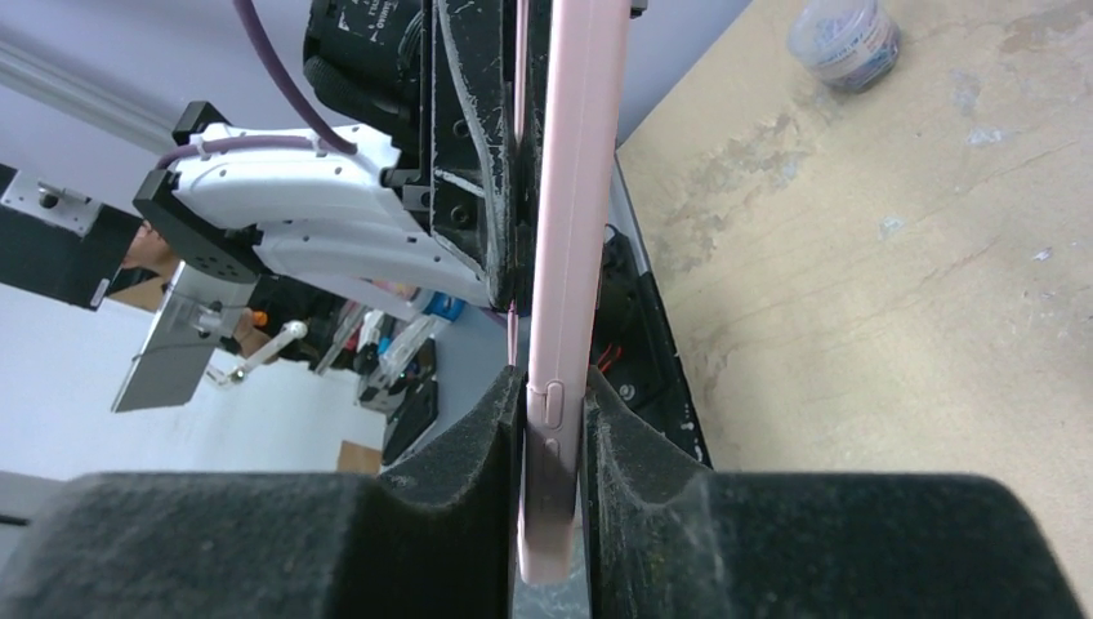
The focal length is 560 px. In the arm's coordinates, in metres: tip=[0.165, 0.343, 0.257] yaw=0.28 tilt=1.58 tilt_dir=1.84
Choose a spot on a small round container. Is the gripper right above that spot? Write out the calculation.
Small round container: at (844, 32)
Going straight down, the gripper lands at: (956, 548)
Offset right in the picture ≈ 0.088 m (as if seen from straight overhead; perspective puts the point's pixel left of the landing spot)
Offset up in the picture ≈ 0.305 m
Picture right, in the arm's axes = (cos(yaw), sin(yaw)) = (cos(0.28), sin(0.28)) = (0.961, 0.276)
Picture up, in the arm's axes = (-sin(yaw), cos(yaw)) = (-0.276, 0.961)
Move = offset right · picture right + offset up · picture up = 0.088 · (0.961, 0.276) + 0.305 · (-0.276, 0.961) = (0.000, 0.317) m
New position = tip + move = (0.165, 0.343) + (0.000, 0.317) = (0.165, 0.660) m
Distance to move = √(0.000² + 0.317²) = 0.317 m
Lined up (within 0.02 m)? 0.317 ≥ 0.02, so no
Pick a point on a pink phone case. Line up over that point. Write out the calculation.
Pink phone case: at (567, 315)
Going straight down, the gripper lands at: (956, 548)
Offset right in the picture ≈ 0.037 m (as if seen from straight overhead; perspective puts the point's pixel left of the landing spot)
Offset up in the picture ≈ -0.016 m (as if seen from straight overhead; perspective puts the point's pixel above the landing spot)
Picture right, in the arm's axes = (cos(yaw), sin(yaw)) = (cos(0.28), sin(0.28)) = (0.961, 0.276)
Picture up, in the arm's axes = (-sin(yaw), cos(yaw)) = (-0.276, 0.961)
Move = offset right · picture right + offset up · picture up = 0.037 · (0.961, 0.276) + (-0.016) · (-0.276, 0.961) = (0.040, -0.005) m
New position = tip + move = (0.165, 0.343) + (0.040, -0.005) = (0.205, 0.338) m
Distance to move = √(0.040² + (-0.005)²) = 0.040 m
Already lined up (within 0.02 m)? 0.040 ≥ 0.02, so no
